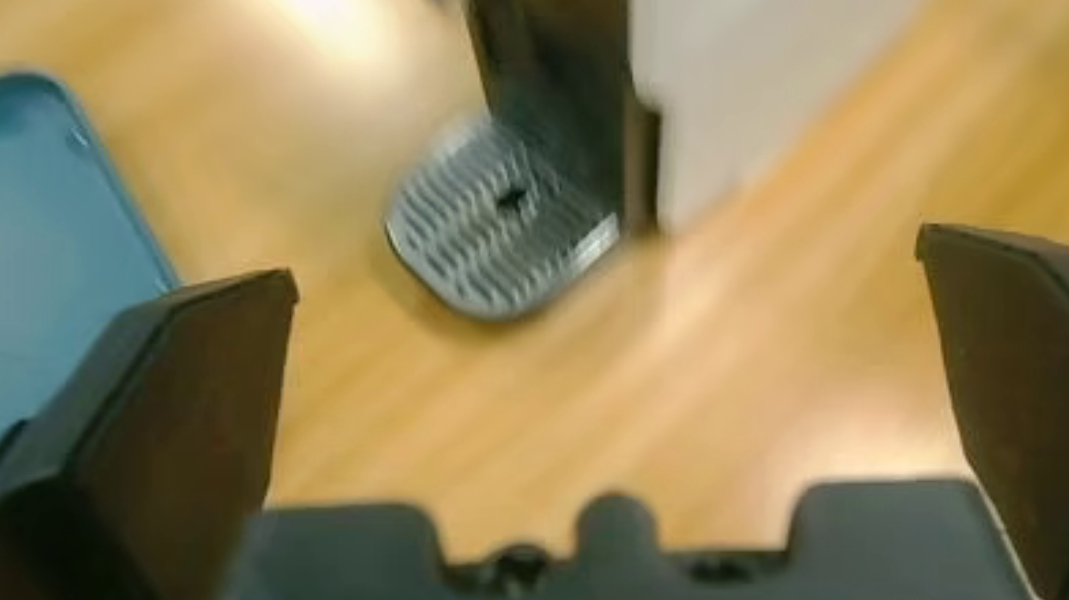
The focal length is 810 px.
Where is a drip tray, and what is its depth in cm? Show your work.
Position in the image: (489, 225)
Endpoints: (431, 289), (554, 166)
Size in the image = √((554 − 431)² + (289 − 166)²) = 174 px
Real size ≈ 7.4 cm
Depth = focal length × real size ÷ size in the image = 810 × 7.4 ÷ 174 = 34.4 cm
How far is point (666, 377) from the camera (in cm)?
33.6
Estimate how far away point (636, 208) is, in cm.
32.7
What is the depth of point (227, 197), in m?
0.370
